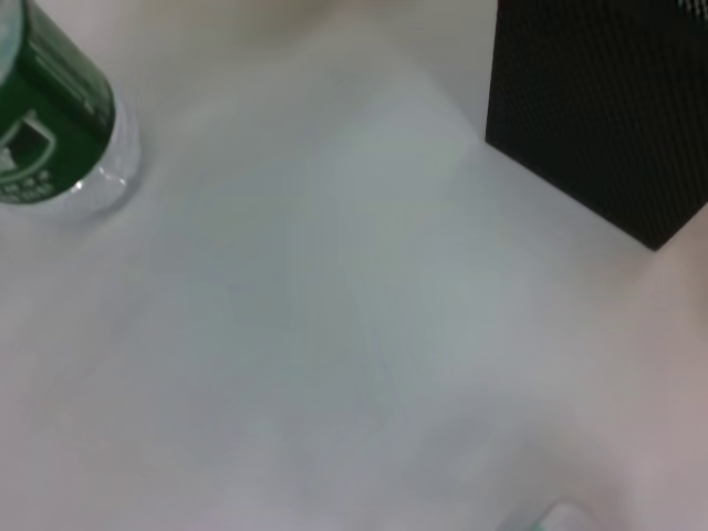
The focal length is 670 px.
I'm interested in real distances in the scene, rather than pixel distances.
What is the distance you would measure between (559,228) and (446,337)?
0.05m

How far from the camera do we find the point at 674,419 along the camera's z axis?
211mm

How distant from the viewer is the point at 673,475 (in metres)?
0.21

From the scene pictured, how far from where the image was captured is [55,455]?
0.23 metres

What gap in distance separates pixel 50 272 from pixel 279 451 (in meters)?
0.11

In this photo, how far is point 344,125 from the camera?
0.827 ft

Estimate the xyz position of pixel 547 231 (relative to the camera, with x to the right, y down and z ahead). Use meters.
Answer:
(0.064, -0.012, 0.232)

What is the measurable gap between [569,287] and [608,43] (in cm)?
9.4

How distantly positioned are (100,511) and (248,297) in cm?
8.6

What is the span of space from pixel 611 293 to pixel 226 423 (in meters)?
0.14

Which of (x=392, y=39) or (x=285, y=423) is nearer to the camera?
(x=285, y=423)

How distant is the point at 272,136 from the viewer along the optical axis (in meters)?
0.26

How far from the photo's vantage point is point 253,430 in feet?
0.74

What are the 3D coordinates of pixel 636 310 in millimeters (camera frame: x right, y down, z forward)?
(90, 14, 221)

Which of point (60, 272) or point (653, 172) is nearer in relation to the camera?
point (653, 172)

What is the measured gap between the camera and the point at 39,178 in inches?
8.41

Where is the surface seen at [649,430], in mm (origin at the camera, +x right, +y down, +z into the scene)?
(90, 51, 211)

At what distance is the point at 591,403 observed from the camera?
215mm

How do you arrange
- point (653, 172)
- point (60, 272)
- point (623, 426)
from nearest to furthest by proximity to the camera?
point (653, 172)
point (623, 426)
point (60, 272)

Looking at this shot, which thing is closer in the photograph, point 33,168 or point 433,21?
point 33,168

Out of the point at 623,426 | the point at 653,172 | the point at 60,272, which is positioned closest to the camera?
the point at 653,172

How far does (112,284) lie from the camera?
247mm

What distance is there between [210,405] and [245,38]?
14.3cm
